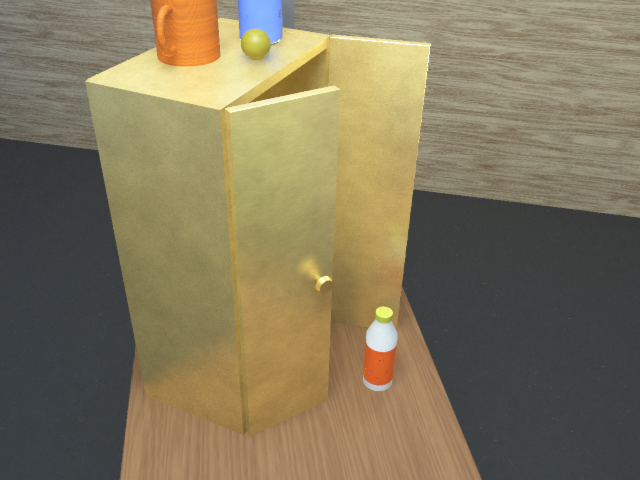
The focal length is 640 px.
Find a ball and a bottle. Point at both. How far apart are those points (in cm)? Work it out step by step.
Ball: pixel (255, 44), depth ≈ 89.6 cm
Bottle: pixel (380, 351), depth ≈ 114.6 cm
Difference across the image ≈ 51.0 cm
Depth difference = 114.6 - 89.6 = 25.0 cm
Straight-line distance = √(difference across the image² + depth difference²) = √(51.0² + 25.0²) = 56.8 cm
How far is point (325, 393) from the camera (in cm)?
116.4
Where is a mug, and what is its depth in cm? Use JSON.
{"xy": [186, 31], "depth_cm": 87.0}
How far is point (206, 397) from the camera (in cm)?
110.2
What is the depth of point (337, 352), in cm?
128.5
